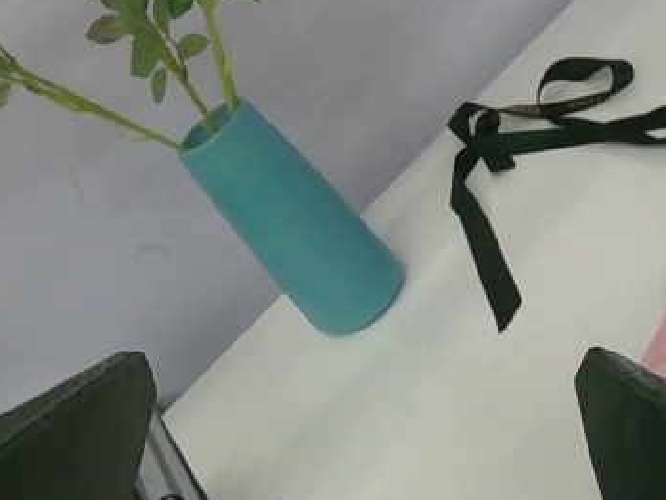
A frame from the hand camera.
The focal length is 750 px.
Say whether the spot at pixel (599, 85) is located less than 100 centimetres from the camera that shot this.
Yes.
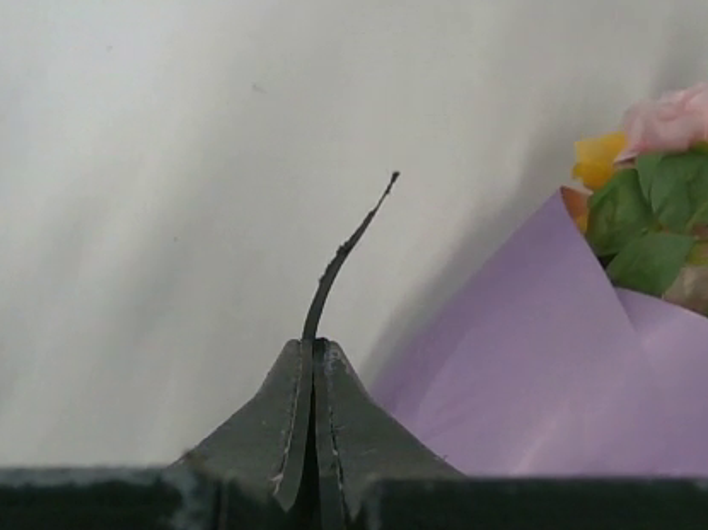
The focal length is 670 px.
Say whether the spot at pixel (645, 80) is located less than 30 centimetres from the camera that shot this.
No.
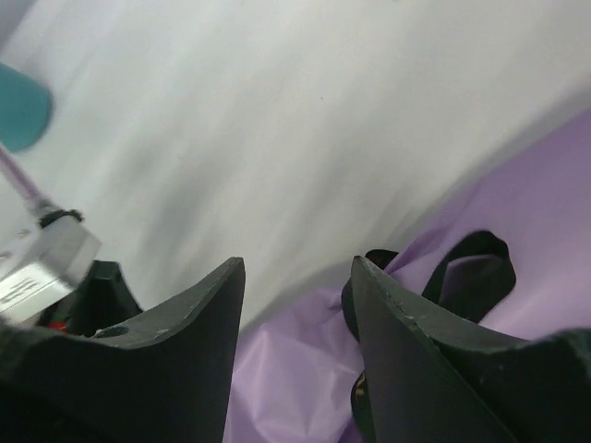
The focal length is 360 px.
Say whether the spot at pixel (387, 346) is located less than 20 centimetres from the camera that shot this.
Yes.
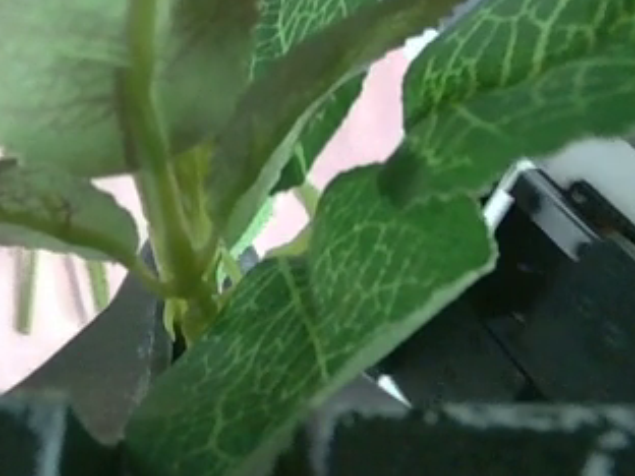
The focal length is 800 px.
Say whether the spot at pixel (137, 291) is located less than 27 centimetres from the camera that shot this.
Yes.
